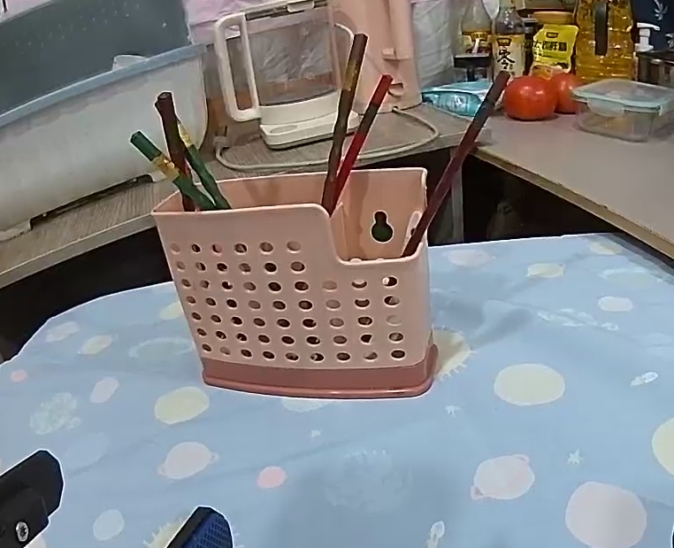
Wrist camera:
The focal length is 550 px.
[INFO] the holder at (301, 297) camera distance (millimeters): 362
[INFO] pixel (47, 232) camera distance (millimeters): 694
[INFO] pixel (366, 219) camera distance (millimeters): 390
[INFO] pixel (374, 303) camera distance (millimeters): 352
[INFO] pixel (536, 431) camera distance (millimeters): 323
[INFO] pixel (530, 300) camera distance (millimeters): 461
